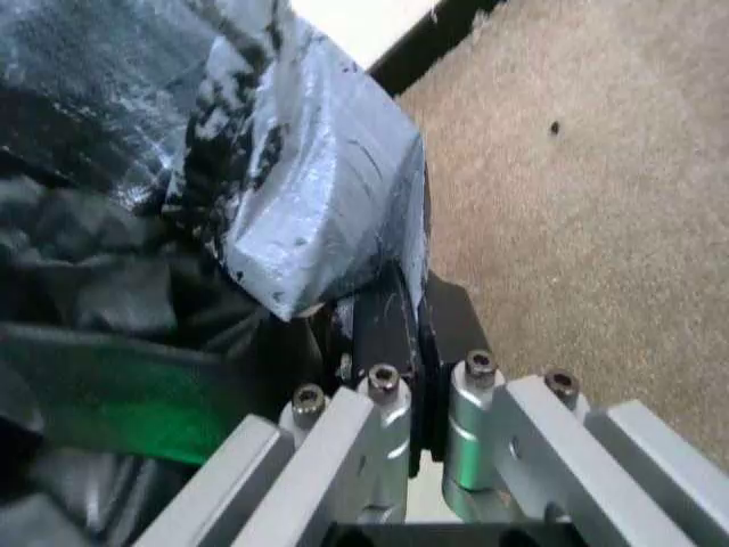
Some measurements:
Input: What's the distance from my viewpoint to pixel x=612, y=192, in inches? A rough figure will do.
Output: 12
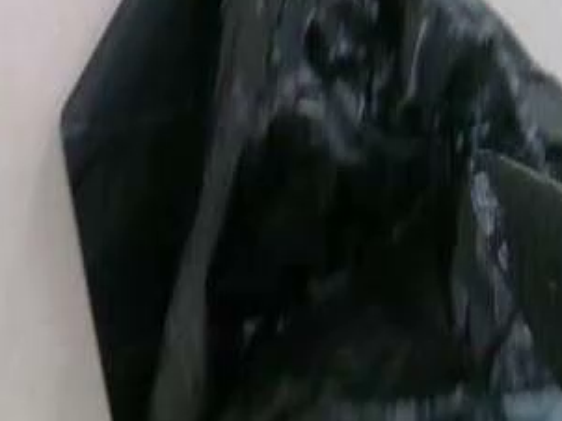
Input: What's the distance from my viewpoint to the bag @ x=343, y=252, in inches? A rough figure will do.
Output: 10
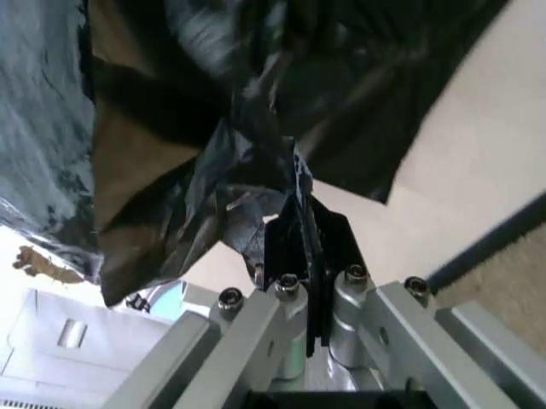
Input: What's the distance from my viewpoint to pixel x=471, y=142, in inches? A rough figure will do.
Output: 15
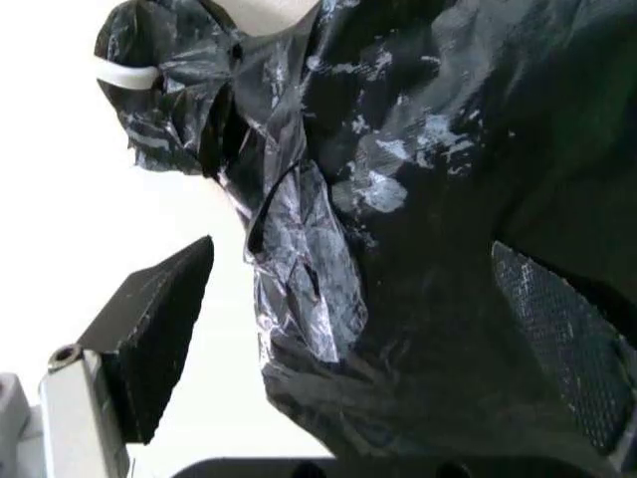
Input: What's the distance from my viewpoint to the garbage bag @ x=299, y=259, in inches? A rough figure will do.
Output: 6
